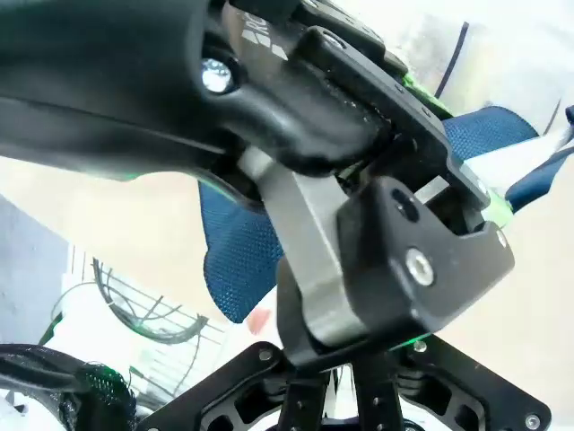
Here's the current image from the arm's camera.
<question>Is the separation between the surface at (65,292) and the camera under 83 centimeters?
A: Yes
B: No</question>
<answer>A</answer>
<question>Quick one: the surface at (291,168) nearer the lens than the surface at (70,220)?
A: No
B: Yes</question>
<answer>B</answer>
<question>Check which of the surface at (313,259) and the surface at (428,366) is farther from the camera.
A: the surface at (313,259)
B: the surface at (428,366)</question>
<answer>B</answer>
